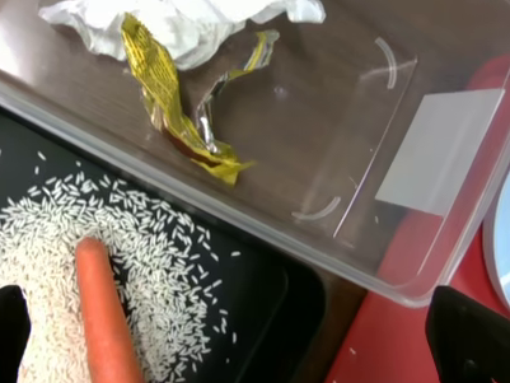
1. Sideways adjustment for the black tray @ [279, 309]?
Close to 0.034 metres to the right.
2. Tell me how far the end effector's fingertips are from the carrot.
Approximately 0.169 metres.
3. How far across, left or right, is the yellow wrapper from the jaws?
0.031 metres to the left to line up with the yellow wrapper.
4. Along the gripper's pointing direction, would the yellow wrapper lie beyond a 0.075 metres advance?
Yes
5. If we only count the gripper's forward direction, how far is the black tray from the fingertips?
Close to 0.141 metres.
